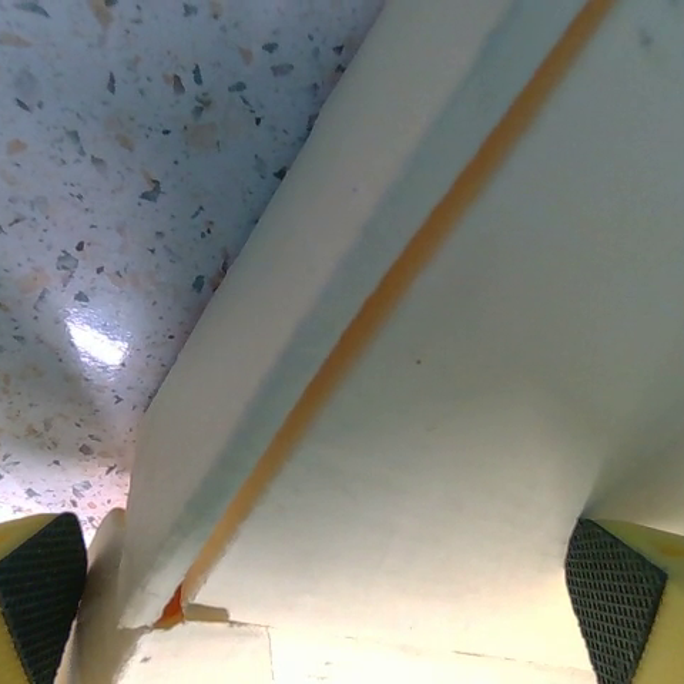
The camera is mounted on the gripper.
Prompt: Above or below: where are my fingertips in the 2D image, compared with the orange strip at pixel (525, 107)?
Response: Below.

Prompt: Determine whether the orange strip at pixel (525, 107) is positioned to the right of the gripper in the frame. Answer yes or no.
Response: Yes.

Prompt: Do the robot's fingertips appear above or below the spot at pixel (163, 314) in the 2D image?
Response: Below.

